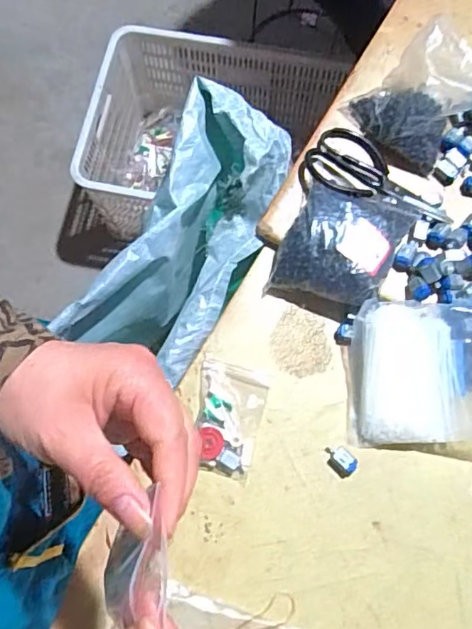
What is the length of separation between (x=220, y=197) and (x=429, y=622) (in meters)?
0.533

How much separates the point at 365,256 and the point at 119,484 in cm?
41.7

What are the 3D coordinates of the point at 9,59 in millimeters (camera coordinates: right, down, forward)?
(-653, -737, 1545)

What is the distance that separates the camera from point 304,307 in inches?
25.87

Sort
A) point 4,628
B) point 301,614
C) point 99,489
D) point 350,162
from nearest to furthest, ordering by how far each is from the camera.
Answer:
point 99,489, point 4,628, point 301,614, point 350,162

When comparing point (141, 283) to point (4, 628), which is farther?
point (141, 283)

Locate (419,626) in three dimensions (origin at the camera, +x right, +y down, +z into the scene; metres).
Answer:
(0.185, 0.313, 0.581)

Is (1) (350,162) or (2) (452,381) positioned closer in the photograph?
(2) (452,381)

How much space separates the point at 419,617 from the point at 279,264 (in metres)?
0.392

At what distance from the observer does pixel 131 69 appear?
133.2 cm

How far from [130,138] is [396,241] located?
3.431ft

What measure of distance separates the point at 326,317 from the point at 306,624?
1.044ft

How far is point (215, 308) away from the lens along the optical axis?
63.8 cm

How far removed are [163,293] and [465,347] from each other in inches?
15.01

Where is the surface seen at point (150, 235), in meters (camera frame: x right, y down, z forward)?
(-0.103, -0.096, 0.663)

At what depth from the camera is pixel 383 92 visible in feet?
2.222

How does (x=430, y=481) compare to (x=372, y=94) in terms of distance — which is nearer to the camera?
(x=430, y=481)

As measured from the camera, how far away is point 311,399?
0.631 meters

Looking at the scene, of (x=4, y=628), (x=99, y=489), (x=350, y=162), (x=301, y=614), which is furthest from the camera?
(x=350, y=162)

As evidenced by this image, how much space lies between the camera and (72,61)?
1.524m

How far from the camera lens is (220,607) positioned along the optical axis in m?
0.580

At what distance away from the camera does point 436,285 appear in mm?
625

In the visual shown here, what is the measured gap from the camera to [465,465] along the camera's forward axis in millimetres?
612
